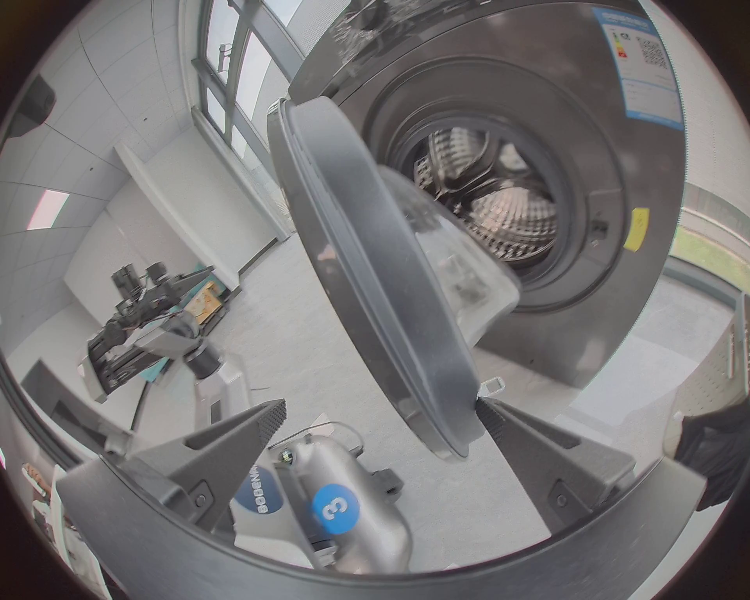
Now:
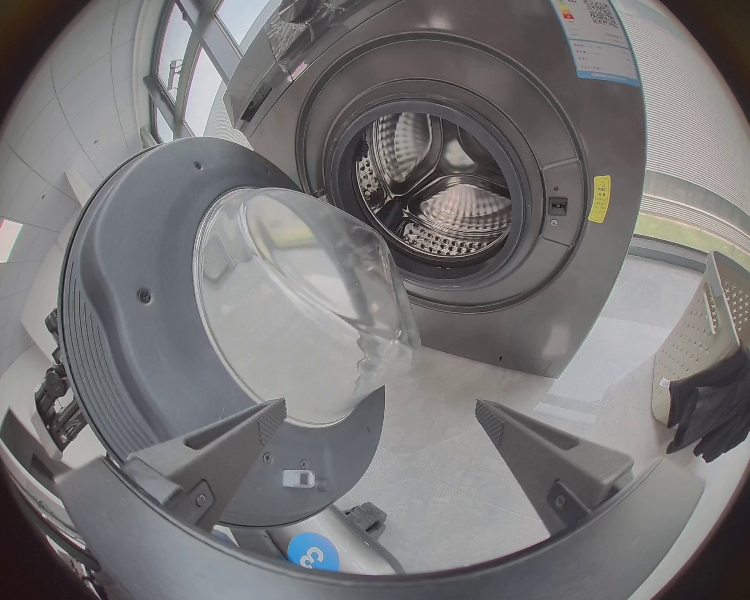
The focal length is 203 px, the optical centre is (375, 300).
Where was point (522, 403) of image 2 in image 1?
[542, 409]
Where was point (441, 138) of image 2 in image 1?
[497, 143]
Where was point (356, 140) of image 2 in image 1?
[418, 145]
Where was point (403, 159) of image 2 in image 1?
[458, 156]
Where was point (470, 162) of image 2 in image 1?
[524, 166]
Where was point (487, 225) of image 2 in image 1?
[536, 229]
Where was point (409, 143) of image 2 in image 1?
[464, 145]
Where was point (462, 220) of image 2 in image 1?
[512, 222]
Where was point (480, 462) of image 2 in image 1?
[494, 456]
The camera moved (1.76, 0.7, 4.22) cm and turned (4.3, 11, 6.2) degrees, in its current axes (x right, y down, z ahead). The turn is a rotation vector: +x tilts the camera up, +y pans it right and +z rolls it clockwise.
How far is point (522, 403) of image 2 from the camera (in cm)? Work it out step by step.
Same point in image 1: (542, 409)
Lens distortion: too large to triangulate
Depth by eye ≈ 41.5 cm
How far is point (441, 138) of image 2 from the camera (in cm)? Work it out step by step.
Same point in image 1: (497, 143)
Lens distortion: too large to triangulate
Depth by eye ≈ 38.5 cm
